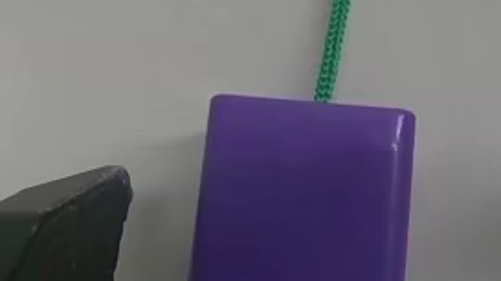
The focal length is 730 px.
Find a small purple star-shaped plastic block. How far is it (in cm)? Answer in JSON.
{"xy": [303, 180], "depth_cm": 9.2}
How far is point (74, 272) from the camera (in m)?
0.080
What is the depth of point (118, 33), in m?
0.125
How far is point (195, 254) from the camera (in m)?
0.094
